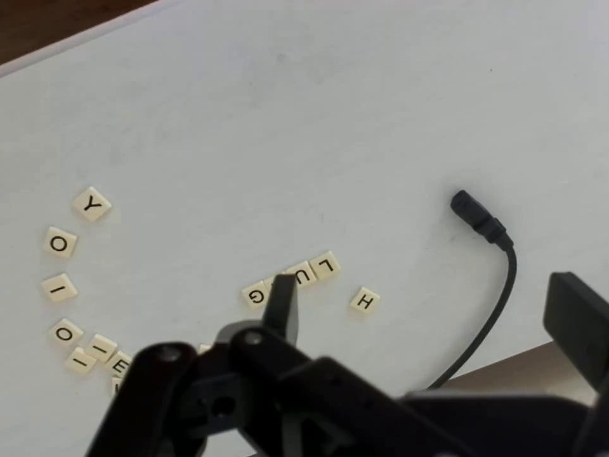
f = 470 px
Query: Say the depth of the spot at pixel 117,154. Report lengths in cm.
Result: I'd estimate 32.0 cm.
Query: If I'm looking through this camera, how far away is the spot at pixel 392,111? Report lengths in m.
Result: The spot at pixel 392,111 sits about 0.319 m away.
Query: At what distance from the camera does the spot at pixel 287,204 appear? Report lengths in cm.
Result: I'd estimate 34.1 cm.
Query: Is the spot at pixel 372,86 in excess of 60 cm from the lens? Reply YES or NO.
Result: NO
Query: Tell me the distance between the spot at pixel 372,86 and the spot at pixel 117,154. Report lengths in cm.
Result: Looks like 17.7 cm.
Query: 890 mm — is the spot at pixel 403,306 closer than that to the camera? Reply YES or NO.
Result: YES
